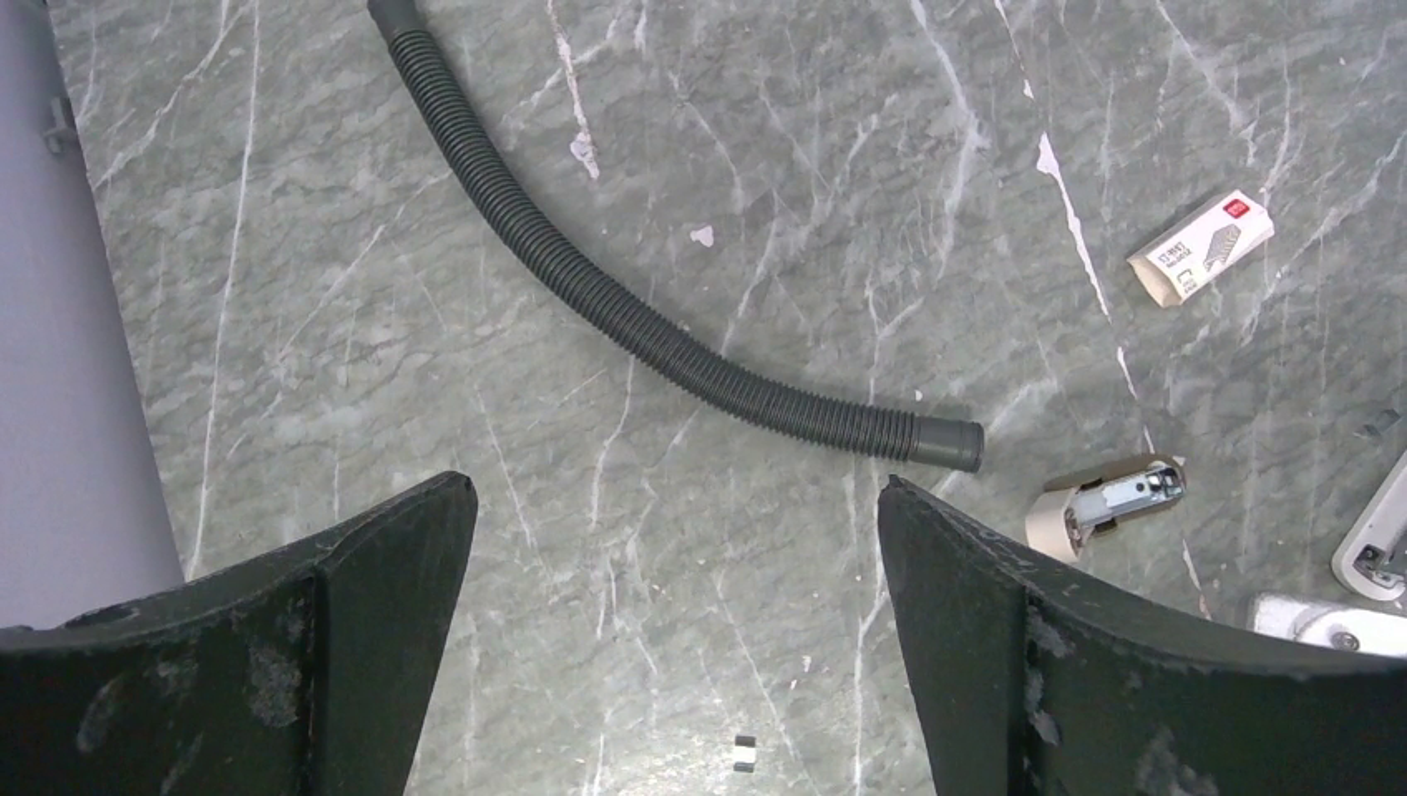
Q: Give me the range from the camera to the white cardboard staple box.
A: ~33.2 cm.
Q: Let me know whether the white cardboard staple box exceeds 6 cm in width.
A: No.
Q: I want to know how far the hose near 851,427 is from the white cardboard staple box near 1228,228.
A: ~19.9 cm.
